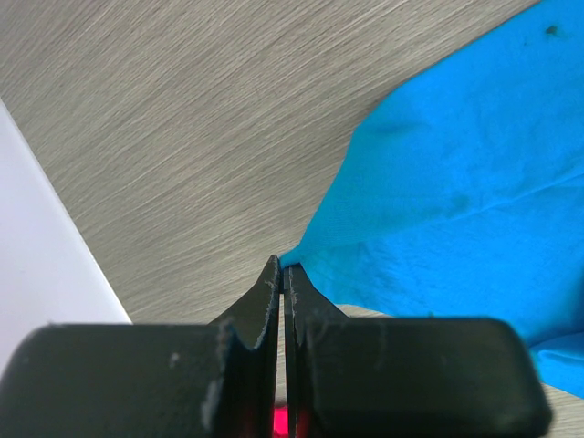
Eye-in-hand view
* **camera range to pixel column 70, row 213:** 39.2 centimetres
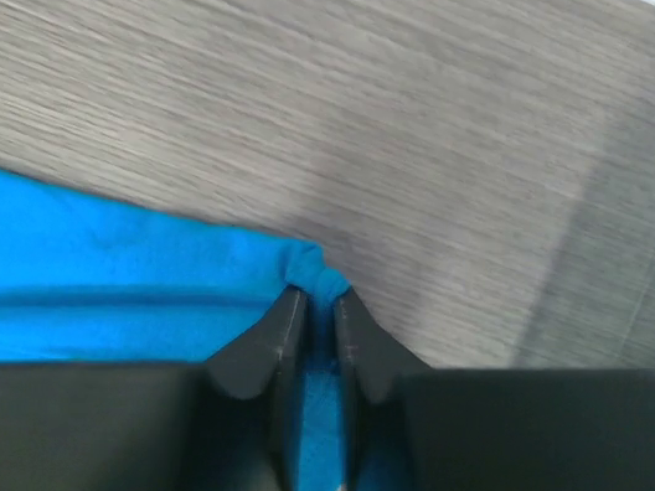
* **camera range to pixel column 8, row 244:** 15.2 centimetres
